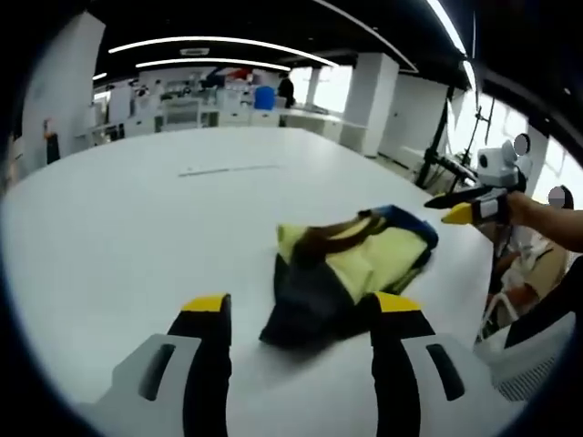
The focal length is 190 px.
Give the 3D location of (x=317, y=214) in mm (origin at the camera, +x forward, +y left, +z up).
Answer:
(337, -32, -1)

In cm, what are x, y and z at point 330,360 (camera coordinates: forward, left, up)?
(13.6, -2.8, -13.2)

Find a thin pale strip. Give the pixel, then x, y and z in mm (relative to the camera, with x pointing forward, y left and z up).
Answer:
(226, 169), at (429, 173, 105)

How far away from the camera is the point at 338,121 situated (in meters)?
2.927

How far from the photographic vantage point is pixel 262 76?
5.102m

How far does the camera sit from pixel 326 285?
169 millimetres

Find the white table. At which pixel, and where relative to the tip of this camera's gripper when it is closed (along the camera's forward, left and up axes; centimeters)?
(137, 228), offset (9.0, 24.2, 2.9)

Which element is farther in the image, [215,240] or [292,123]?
[292,123]

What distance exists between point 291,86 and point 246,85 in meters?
1.775

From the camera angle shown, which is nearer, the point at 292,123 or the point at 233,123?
the point at 233,123

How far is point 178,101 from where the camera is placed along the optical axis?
1.518 metres

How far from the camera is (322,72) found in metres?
4.829

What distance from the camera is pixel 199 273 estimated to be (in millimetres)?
189

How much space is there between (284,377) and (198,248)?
0.179 metres

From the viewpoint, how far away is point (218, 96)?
1926 mm

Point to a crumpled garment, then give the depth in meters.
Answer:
[351, 269], 0.192 meters

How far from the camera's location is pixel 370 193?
0.468 m

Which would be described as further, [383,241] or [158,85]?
[158,85]

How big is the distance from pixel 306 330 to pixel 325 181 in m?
0.387

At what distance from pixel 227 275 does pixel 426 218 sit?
46.0cm
